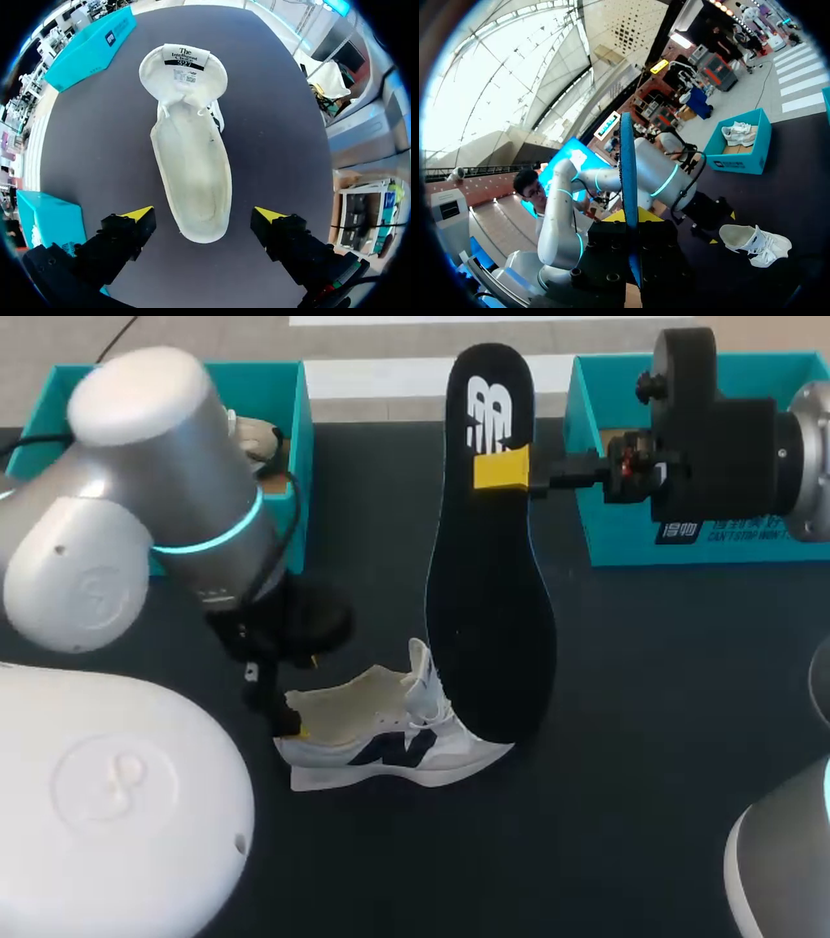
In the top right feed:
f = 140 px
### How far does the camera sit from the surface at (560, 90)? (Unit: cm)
about 435.3 centimetres

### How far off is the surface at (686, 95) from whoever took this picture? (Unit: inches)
about 123.3 inches

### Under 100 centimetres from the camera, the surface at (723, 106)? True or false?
false

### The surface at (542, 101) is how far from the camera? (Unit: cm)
about 393.3 centimetres

